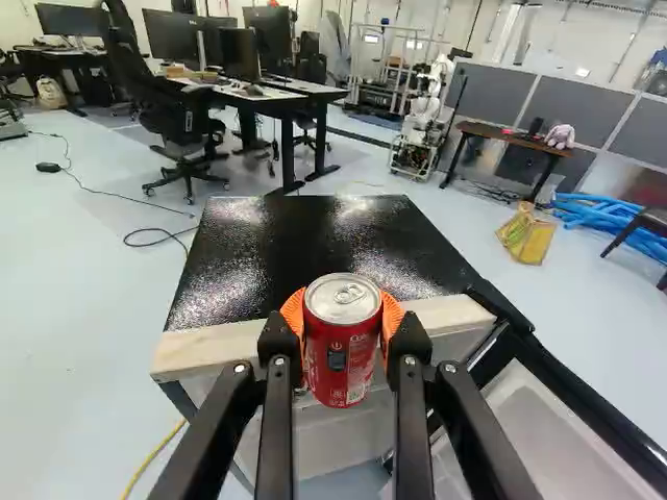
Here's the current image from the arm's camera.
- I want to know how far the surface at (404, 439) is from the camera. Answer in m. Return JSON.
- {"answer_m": 0.091}
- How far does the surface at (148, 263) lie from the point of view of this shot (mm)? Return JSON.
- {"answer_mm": 1424}
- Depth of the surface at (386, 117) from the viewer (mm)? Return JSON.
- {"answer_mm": 5095}
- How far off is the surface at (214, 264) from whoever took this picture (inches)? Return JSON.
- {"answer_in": 14.6}
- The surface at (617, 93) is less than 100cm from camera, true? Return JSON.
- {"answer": false}
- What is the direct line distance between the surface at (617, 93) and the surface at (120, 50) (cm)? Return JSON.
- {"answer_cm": 387.4}
